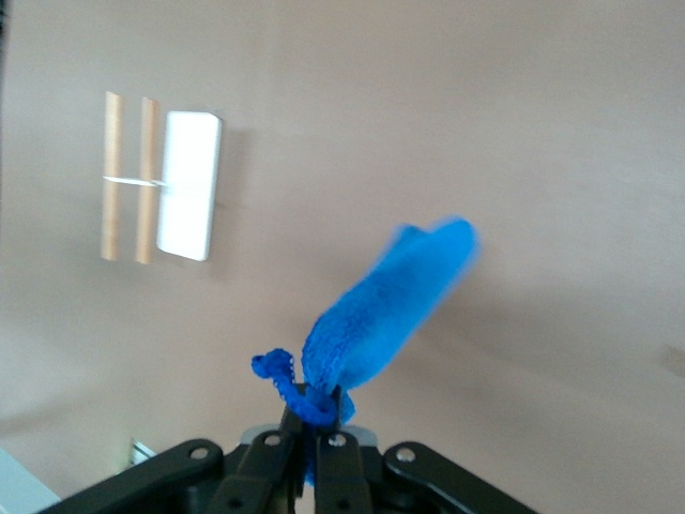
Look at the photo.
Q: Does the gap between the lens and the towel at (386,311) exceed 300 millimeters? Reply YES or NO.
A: NO
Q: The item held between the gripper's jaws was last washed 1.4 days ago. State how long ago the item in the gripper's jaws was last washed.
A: 1.4 days ago
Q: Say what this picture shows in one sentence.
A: A black robotic gripper is holding up a blue cloth, with two wooden strips and a white panel on the beige surface behind it.
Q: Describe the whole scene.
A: A black gripper at the bottom of the view holds a bright blue cloth in front of a plain beige surface. At the upper left are two light wooden strips and a white rectangular panel with rounded corners, with a thin white strip running across the wood to the panel. A bit of a pale blue object shows in the lower left corner.
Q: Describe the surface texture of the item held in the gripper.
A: Fuzzy, like terry cloth
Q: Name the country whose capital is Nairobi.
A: Nairobi is the capital of Kenya.
